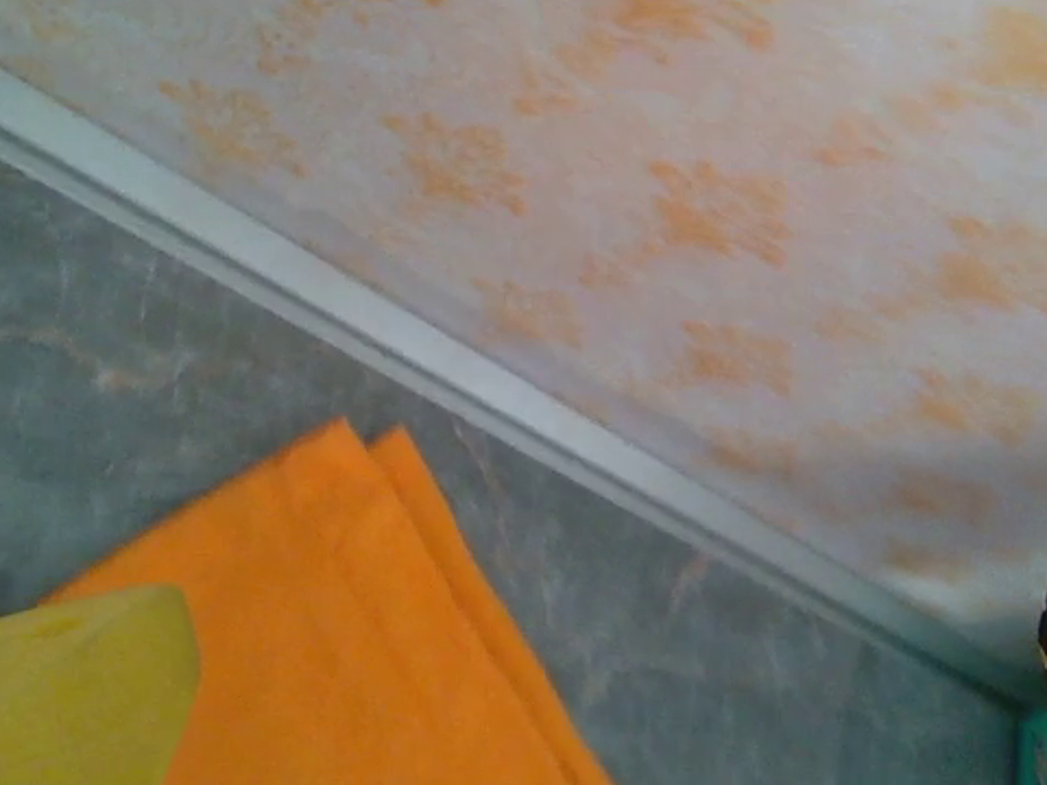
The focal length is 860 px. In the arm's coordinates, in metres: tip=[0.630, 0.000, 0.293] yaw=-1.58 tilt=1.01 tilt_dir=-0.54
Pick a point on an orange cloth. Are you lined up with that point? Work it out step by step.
Orange cloth: at (374, 679)
Spot straight below the gripper: (135, 617)
Error right in the picture ≈ 0.081 m
Error up in the picture ≈ -0.021 m
Picture right, in the arm's axes = (cos(yaw), sin(yaw)) = (cos(-1.58), sin(-1.58)) = (-0.009, -1.000)
Picture up, in the arm's axes = (-sin(yaw), cos(yaw)) = (1.000, -0.009)
Move = error right · picture right + error up · picture up = 0.081 · (-0.009, -1.000) + (-0.021) · (1.000, -0.009) = (-0.022, -0.081) m
New position = tip + move = (0.630, 0.000) + (-0.022, -0.081) = (0.608, -0.081) m
Length of the move = √((-0.022)² + (-0.081)²) = 0.084 m
Lined up (within 0.02 m)? 0.084 ≥ 0.02, so no
